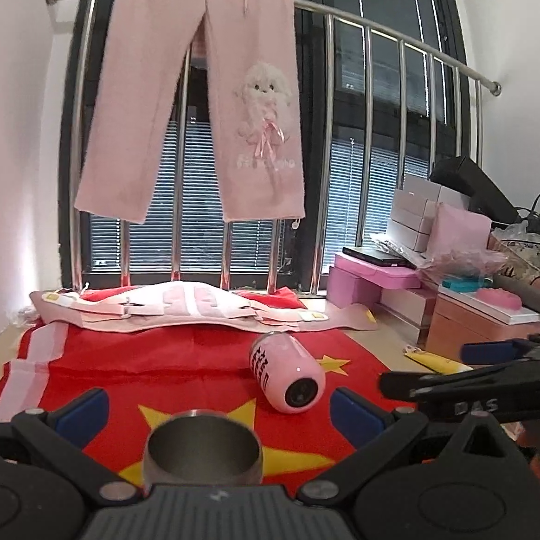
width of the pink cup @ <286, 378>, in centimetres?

8.0 cm.

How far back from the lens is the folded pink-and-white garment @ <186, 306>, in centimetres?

74.8 cm.

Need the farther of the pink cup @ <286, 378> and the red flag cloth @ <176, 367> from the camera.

The red flag cloth.

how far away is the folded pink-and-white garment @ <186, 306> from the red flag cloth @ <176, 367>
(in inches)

9.5 in.

